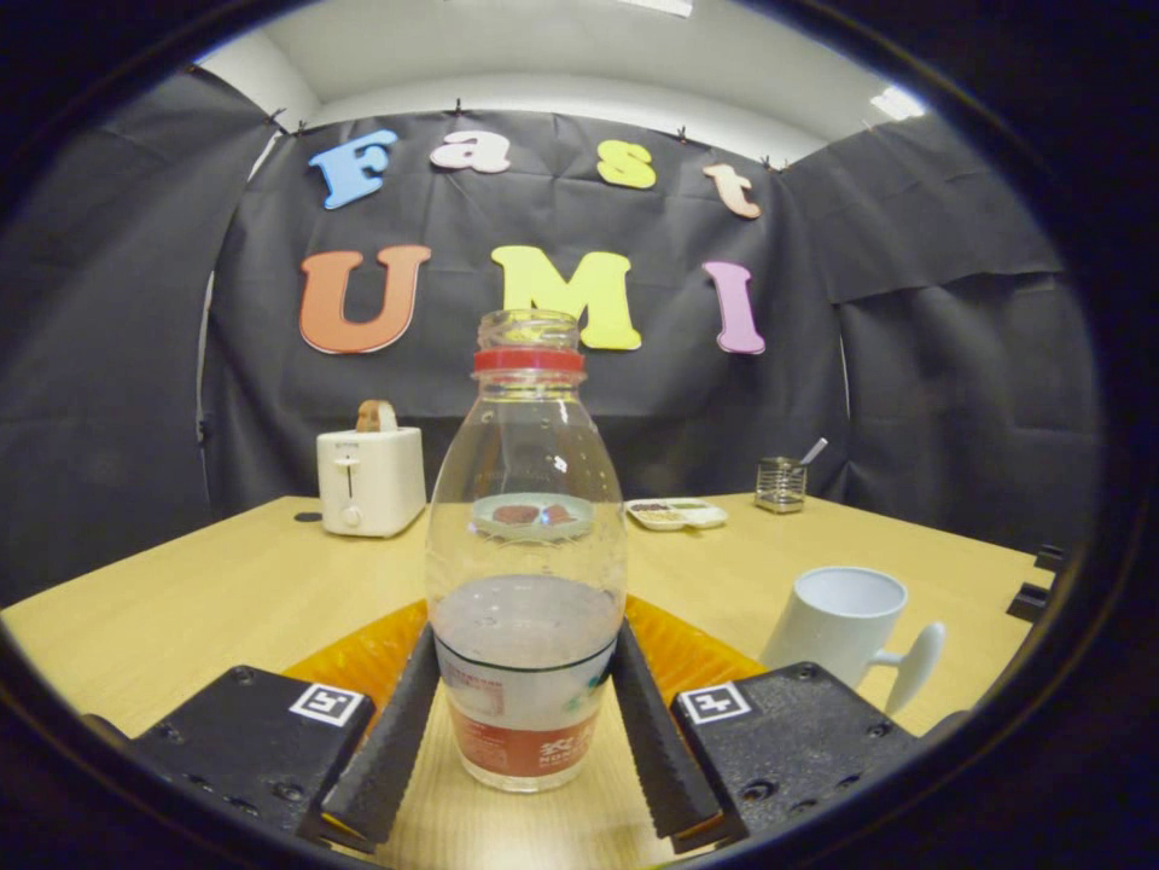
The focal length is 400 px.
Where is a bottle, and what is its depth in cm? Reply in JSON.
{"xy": [525, 523], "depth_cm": 9.5}
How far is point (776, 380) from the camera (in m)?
0.90
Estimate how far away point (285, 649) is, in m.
0.21
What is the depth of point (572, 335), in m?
0.11
